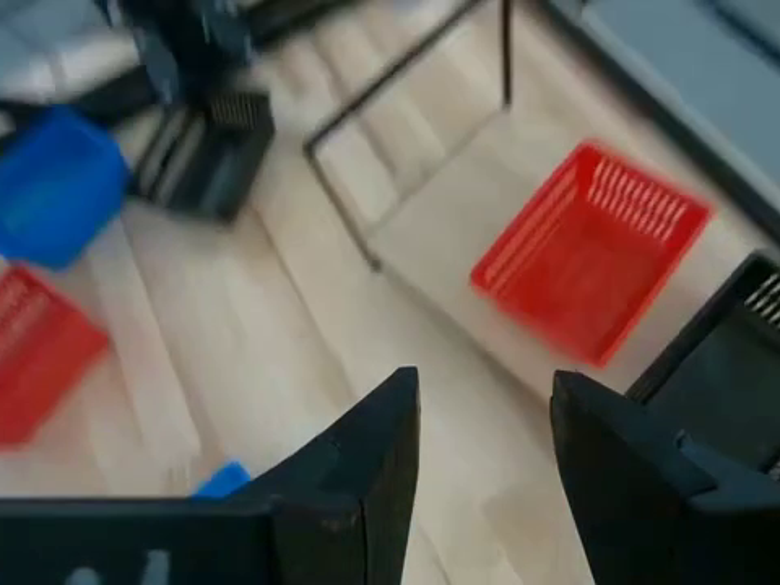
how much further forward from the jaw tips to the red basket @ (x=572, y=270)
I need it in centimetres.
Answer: 33.5
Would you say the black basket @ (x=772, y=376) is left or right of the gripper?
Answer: right
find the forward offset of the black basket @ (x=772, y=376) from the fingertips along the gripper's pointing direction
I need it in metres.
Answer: 0.265
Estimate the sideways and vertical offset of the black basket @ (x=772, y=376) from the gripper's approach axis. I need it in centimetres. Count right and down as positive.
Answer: +24.5, +14.5
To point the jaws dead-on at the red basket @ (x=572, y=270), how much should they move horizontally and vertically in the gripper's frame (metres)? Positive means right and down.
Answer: +0.099, +0.082
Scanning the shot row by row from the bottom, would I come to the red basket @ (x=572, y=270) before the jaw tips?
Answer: no
